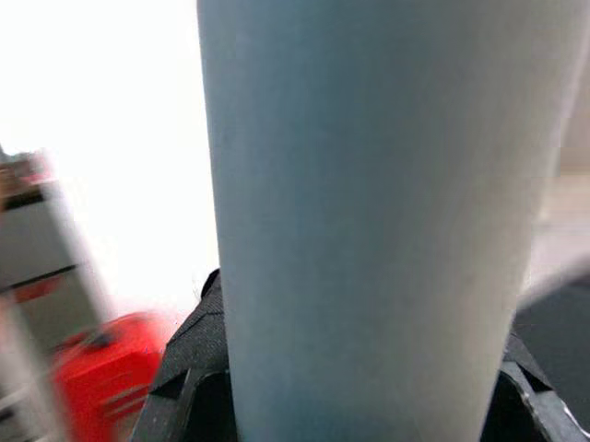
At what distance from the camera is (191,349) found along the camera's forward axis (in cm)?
6.6

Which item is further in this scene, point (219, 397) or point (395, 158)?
point (219, 397)

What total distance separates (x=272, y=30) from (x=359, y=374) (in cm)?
4.7

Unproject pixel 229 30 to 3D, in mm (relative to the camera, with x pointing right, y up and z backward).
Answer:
(-8, 23, -45)

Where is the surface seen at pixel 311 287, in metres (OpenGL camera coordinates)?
(0.002, -0.009, -0.050)

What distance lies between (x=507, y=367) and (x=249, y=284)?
0.162ft

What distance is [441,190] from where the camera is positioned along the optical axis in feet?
0.145

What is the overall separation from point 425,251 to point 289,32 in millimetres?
31

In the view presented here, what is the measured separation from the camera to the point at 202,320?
7.2 centimetres

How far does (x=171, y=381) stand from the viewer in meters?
0.062

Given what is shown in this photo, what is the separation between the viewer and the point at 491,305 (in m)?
0.053

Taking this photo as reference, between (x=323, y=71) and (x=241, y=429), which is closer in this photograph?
(x=323, y=71)

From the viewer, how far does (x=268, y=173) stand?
0.156ft

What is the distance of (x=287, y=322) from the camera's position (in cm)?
5.4

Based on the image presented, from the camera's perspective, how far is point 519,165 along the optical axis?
45 millimetres

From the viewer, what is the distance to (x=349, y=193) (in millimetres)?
45

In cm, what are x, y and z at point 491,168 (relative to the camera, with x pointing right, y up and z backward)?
(2.4, 0.6, -4.4)

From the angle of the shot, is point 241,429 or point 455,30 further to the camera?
point 241,429

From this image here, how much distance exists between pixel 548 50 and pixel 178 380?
70 millimetres
